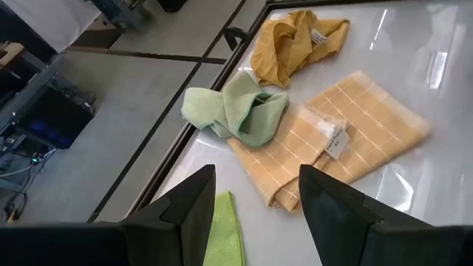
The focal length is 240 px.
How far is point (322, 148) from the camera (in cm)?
41.8
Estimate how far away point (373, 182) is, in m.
0.382
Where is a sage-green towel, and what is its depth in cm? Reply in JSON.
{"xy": [240, 111], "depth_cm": 48.1}
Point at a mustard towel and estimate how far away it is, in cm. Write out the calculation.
Pixel: (293, 44)
Edges: (253, 69), (327, 19)
Span in pixels = sqrt((327 - 253)**2 + (69 - 19)**2) = 89 px
Real span ~ 21.8 cm
Depth = focal length * real span / span in pixels = 240 * 21.8 / 89 = 58.8 cm
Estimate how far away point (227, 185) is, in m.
0.492
